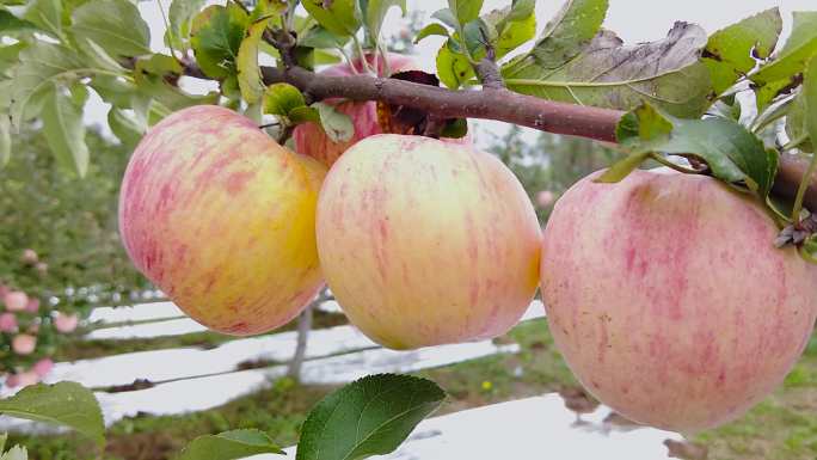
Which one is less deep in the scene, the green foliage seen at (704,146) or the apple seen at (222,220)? the green foliage
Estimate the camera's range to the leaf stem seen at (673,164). 35.2 cm
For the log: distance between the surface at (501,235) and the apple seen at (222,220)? 10.6 cm
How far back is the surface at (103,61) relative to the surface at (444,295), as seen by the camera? 15.2 cm
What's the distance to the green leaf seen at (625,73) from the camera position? 38.5 cm
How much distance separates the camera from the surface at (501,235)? 38.6 cm
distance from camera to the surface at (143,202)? 42.9 cm
